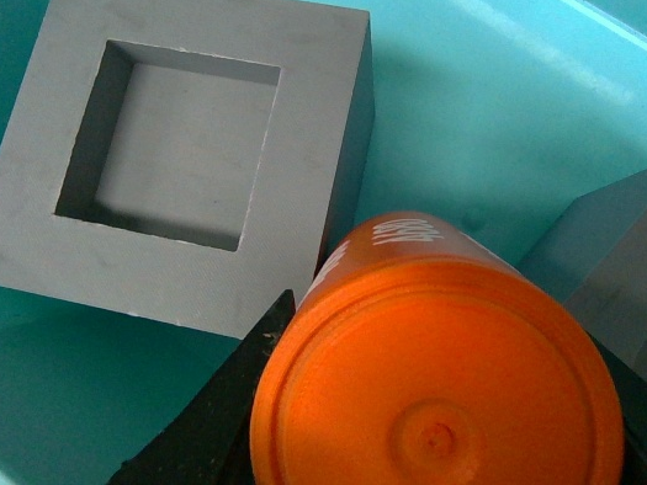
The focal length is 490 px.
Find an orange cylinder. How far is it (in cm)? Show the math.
Pixel: (424, 367)
Opposite edges: (276, 348), (594, 348)
Size in pixels = 594 - 276 = 318 px
True size ~ 4.0 cm
Depth = focal length * true size / size in pixels = 490 * 4.0 / 318 = 6.2 cm
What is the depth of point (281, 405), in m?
0.061
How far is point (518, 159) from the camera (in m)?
0.201
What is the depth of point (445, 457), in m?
0.059
